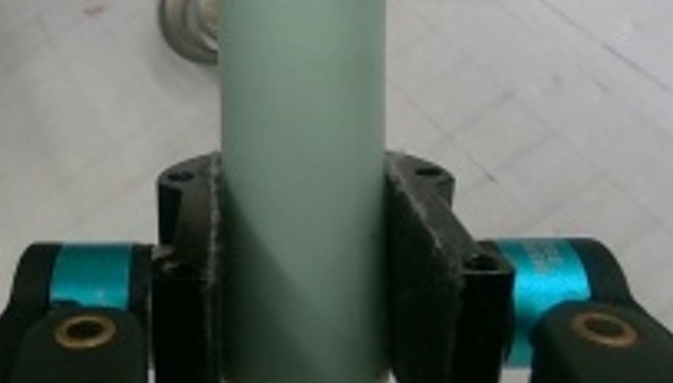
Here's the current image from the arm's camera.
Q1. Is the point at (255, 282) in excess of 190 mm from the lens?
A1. No.

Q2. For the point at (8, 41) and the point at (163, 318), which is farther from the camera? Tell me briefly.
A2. The more distant is the point at (8, 41).

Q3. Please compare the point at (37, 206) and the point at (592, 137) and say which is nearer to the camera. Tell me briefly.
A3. It looks like the point at (592, 137) is nearer.

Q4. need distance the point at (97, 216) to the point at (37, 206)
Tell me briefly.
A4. Approximately 29 mm.

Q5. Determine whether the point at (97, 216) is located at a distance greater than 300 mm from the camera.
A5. No.

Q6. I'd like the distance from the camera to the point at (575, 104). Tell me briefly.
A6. 230 mm or so.

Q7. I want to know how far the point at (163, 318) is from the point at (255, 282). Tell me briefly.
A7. Close to 19 mm.

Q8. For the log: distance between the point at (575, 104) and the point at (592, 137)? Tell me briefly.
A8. I get 13 mm.

